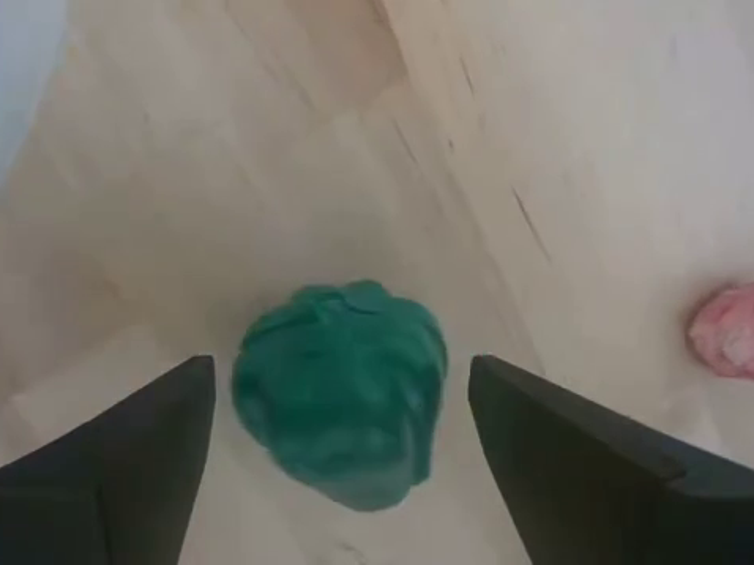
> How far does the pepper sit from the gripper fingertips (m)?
0.010m
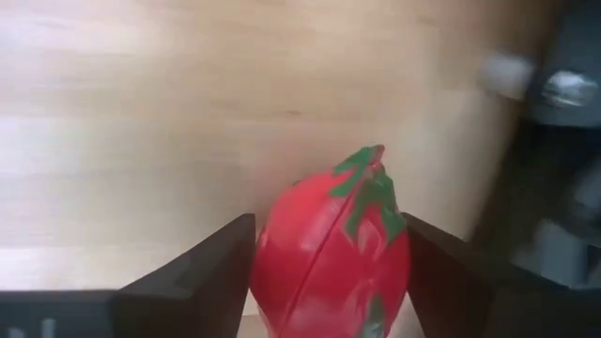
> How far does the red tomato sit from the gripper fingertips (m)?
0.035m
